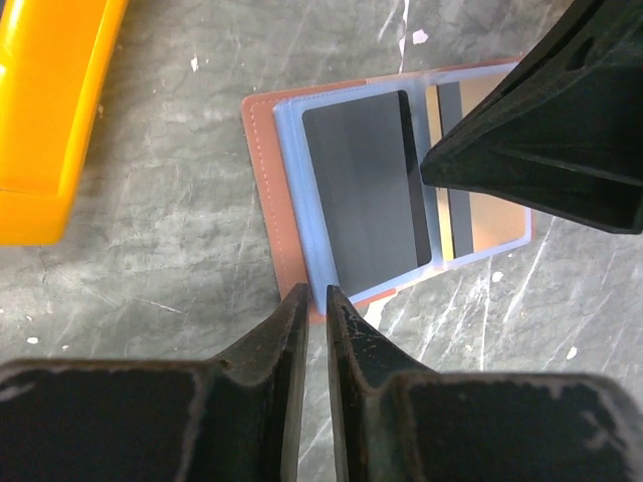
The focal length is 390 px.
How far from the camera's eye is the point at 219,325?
0.573 feet

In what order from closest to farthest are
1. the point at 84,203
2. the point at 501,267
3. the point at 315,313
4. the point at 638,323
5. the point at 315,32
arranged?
the point at 84,203, the point at 315,32, the point at 315,313, the point at 501,267, the point at 638,323

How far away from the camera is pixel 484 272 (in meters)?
0.232

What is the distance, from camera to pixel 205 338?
17.3cm

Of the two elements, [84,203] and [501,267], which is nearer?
[84,203]

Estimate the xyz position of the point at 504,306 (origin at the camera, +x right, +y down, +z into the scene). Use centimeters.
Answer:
(11.6, 4.0, 24.5)

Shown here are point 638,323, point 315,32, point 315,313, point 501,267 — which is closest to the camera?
point 315,32

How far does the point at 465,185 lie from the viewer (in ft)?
0.522

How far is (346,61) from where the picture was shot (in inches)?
6.82

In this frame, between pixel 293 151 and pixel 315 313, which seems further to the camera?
pixel 315 313

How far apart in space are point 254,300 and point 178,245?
0.042 metres

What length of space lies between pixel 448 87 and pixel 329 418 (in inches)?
7.03

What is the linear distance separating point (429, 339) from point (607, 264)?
0.521 ft

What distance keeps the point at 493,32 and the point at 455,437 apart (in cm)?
22.5

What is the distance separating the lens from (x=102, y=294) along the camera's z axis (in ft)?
0.503

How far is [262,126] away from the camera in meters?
0.162

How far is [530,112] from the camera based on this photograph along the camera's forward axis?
127 millimetres

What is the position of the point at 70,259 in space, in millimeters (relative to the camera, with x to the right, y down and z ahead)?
(-94, 6, 146)

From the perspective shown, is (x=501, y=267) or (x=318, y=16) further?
(x=501, y=267)

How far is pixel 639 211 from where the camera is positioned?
5.04 inches

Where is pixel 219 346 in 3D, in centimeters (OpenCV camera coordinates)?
(-4.5, 4.7, 17.7)

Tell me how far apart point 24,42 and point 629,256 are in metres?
0.363

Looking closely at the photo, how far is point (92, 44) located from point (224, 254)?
88mm
